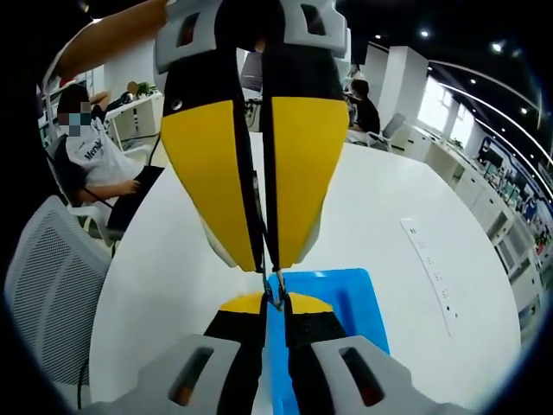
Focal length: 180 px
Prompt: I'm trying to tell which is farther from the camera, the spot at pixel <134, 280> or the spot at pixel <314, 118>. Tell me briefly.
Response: The spot at pixel <134, 280> is farther.

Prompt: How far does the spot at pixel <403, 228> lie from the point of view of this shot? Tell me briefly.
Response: It's 33.9 centimeters away.

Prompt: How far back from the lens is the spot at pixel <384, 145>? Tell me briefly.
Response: Depth: 169.6 centimeters.

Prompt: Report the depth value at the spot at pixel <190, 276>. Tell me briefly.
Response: The camera is 21.9 centimeters from the spot at pixel <190, 276>.

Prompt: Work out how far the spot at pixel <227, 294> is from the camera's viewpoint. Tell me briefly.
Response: That's 21.0 centimeters.

